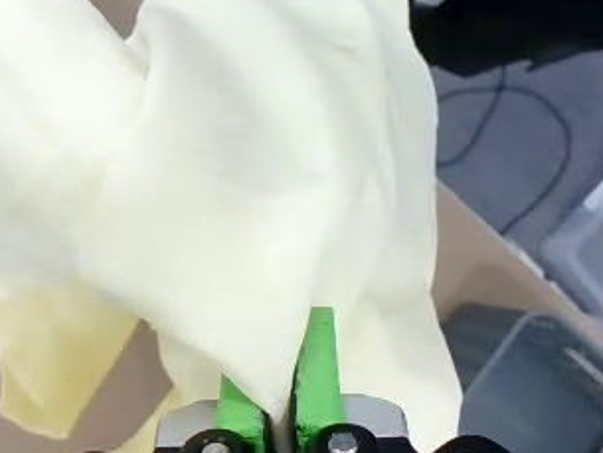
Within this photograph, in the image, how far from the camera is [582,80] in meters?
1.558

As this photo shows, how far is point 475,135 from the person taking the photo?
59.65 inches

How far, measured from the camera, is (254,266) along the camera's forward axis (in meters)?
0.128

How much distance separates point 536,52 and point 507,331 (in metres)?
0.513

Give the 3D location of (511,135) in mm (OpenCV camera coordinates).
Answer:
(461, -197, 1529)

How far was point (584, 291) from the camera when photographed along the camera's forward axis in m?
1.495

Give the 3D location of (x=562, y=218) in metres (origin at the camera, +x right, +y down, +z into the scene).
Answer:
(0.591, -0.013, 1.560)

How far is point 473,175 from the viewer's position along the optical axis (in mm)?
1518

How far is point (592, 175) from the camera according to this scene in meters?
1.571

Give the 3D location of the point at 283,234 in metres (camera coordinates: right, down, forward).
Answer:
(-0.003, 0.001, 0.130)

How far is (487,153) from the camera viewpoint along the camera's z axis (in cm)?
152.2

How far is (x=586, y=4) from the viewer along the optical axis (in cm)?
61.1

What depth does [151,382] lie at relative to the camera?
1.797 feet

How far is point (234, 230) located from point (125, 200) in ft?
0.067
